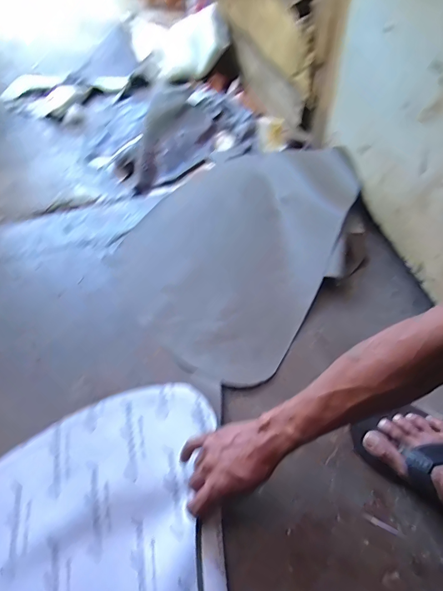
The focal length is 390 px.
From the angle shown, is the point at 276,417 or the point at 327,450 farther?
the point at 327,450

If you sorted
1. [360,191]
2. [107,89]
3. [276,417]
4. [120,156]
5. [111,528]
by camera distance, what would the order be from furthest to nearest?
[107,89]
[120,156]
[360,191]
[111,528]
[276,417]

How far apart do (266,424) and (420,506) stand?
0.258 meters

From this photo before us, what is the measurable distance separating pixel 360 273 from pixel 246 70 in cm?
77.8

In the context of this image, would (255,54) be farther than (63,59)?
No

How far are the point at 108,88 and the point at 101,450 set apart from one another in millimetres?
1193

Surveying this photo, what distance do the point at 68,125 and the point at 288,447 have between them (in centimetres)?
122.3

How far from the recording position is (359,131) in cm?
81.2

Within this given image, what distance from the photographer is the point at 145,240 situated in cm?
77.0

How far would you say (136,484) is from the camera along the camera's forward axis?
545 millimetres

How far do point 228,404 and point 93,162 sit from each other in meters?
0.884

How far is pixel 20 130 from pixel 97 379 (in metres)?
1.017

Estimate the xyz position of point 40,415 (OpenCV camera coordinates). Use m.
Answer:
(-0.278, 0.184, 0.597)

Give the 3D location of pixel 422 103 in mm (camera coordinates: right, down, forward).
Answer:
(274, -263, 531)

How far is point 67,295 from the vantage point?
2.358ft

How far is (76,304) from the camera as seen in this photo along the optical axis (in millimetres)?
701

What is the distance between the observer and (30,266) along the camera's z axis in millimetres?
781

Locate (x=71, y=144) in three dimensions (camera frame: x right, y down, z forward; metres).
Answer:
(-0.470, -0.476, 1.224)

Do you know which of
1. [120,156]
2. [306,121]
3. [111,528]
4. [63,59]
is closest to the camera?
[111,528]

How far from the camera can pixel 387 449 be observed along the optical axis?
1.758 feet

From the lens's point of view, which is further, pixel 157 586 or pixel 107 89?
pixel 107 89

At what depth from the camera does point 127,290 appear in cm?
70.2

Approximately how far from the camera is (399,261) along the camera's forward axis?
27.84 inches
